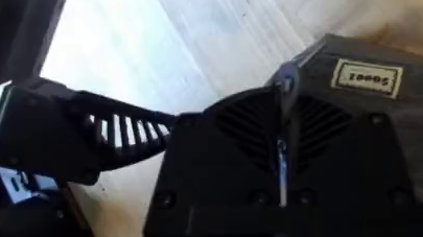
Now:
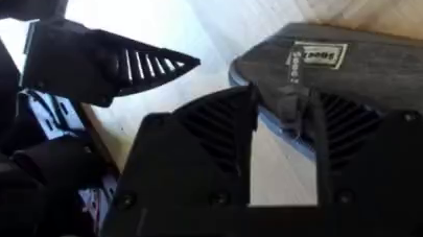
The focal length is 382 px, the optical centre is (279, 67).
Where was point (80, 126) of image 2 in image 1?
[53, 186]
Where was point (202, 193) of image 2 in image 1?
on the gripper
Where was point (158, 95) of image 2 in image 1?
hidden
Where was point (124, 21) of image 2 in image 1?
[115, 69]
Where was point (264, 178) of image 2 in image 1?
out of view
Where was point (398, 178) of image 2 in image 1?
on the gripper
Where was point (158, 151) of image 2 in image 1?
on the gripper
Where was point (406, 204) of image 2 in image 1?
on the gripper
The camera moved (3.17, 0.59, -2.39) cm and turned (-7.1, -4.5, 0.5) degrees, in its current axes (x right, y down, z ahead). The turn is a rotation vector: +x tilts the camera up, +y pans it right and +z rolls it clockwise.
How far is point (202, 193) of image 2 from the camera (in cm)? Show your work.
Match in image 1: it moves with the camera, so can't triangulate
Estimated depth ≈ 11.3 cm
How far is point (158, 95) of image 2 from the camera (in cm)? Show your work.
Match in image 1: hidden, so can't triangulate
Estimated depth ≈ 37.1 cm
